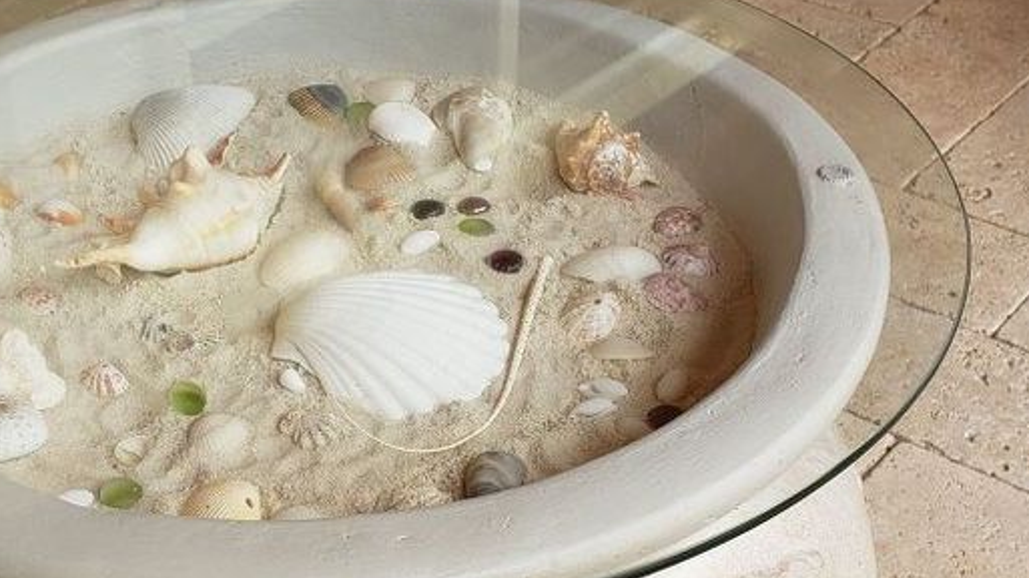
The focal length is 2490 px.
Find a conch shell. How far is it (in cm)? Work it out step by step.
Pixel: (195, 219)
Endpoints: (77, 269), (283, 181)
Apparent span = sqrt((283 - 77)**2 + (269 - 181)**2) = 224 px
True span ~ 13.1 cm
Distance = focal length * true span / apparent span = 2490 * 13.1 / 224 = 145.6 cm
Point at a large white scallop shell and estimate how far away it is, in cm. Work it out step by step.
Pixel: (394, 340)
Endpoints: (275, 330), (508, 350)
Apparent span = sqrt((508 - 275)**2 + (350 - 330)**2) = 234 px
True span ~ 12.9 cm
Distance = focal length * true span / apparent span = 2490 * 12.9 / 234 = 137.3 cm
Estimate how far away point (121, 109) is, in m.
1.613
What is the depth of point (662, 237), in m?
1.466
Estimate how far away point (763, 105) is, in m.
1.453
